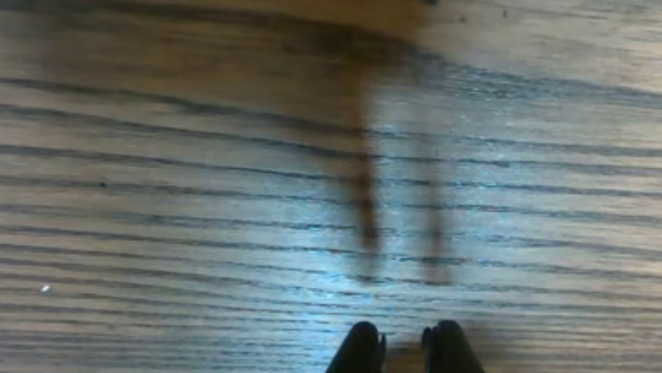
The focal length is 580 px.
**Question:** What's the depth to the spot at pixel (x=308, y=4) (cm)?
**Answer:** 7.4 cm

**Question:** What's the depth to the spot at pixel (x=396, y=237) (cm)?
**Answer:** 9.8 cm

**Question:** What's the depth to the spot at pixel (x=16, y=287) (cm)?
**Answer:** 11.1 cm

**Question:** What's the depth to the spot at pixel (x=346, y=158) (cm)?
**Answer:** 8.9 cm

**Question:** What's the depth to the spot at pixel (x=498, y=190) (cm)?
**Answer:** 9.0 cm

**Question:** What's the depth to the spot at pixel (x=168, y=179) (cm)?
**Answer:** 9.4 cm

